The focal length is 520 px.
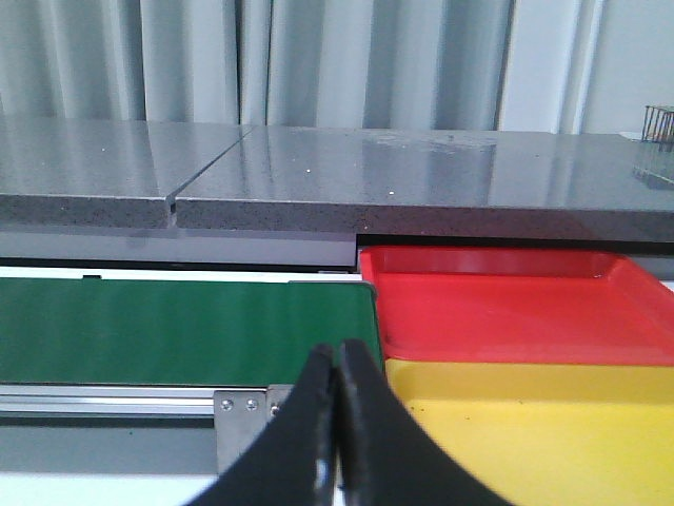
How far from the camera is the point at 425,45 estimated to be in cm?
118.5

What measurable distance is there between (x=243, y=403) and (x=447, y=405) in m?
0.174

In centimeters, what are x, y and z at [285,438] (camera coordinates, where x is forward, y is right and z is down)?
(7.6, -0.7, 2.9)

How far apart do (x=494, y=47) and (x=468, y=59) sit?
0.203ft

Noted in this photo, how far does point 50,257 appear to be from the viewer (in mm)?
661

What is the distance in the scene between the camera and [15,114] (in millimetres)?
1271

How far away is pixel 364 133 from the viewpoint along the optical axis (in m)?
1.124

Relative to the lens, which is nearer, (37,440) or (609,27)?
(37,440)

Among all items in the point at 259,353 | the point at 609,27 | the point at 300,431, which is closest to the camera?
the point at 300,431

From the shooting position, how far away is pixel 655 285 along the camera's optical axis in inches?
21.91

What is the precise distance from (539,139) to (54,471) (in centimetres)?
102.4

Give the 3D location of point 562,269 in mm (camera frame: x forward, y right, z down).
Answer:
(640, 281, 35)

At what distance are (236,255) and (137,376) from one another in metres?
0.332

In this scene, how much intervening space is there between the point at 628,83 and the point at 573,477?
106.8 centimetres

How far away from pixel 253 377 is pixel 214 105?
101.5cm

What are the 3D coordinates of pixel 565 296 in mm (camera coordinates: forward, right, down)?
(595, 264, 64)

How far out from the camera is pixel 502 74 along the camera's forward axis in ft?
3.901

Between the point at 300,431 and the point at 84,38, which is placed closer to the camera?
the point at 300,431

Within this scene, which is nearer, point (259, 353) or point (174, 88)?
point (259, 353)

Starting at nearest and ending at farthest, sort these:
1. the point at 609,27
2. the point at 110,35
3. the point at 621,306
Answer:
the point at 621,306
the point at 609,27
the point at 110,35

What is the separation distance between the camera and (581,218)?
608 mm

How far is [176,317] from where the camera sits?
0.405 metres

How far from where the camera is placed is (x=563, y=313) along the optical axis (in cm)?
56.0
